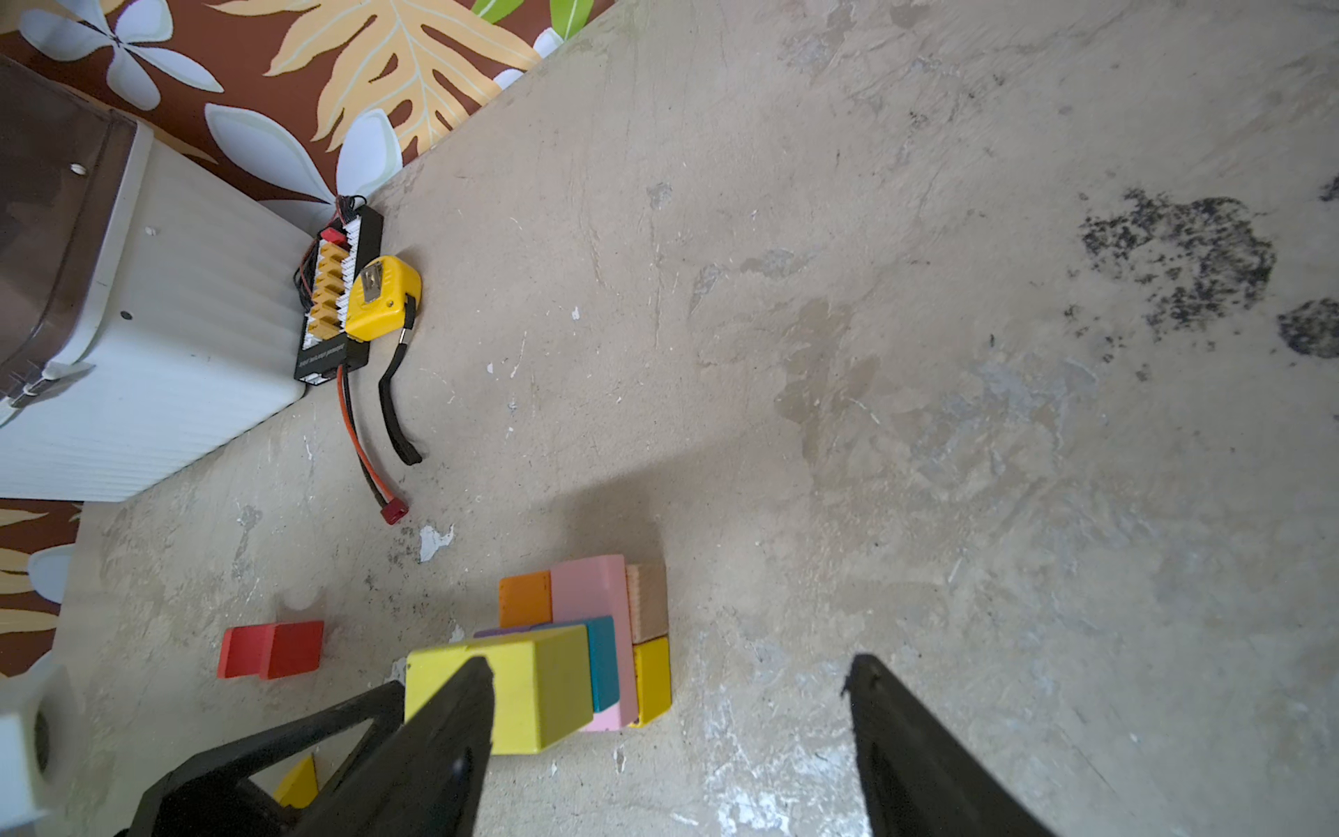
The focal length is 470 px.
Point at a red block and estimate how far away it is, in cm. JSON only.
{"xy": [276, 649], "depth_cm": 29.9}
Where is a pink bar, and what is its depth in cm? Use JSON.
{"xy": [588, 579], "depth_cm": 19.5}
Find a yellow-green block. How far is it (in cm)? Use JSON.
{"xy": [541, 660], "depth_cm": 14.7}
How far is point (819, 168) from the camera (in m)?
0.25
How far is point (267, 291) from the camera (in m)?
0.39
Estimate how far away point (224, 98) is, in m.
0.39
